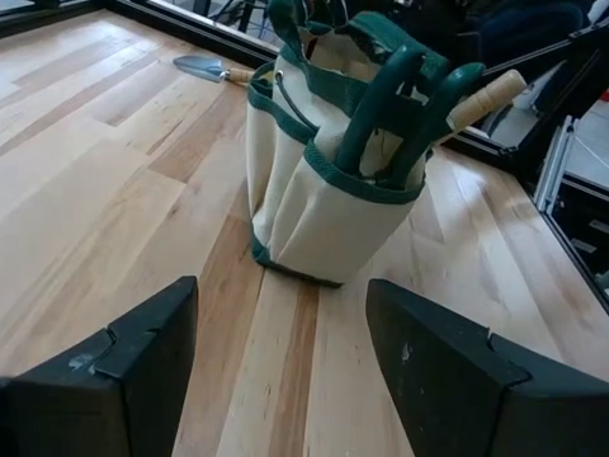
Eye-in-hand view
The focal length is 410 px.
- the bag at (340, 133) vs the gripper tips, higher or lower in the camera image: higher
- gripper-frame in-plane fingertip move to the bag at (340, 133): right 4.3 cm / up 2.8 cm
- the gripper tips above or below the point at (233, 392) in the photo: above
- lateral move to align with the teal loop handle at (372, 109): right 5.4 cm
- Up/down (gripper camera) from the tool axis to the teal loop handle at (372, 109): up
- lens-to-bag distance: 23.2 cm
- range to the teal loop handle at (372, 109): 21.1 cm
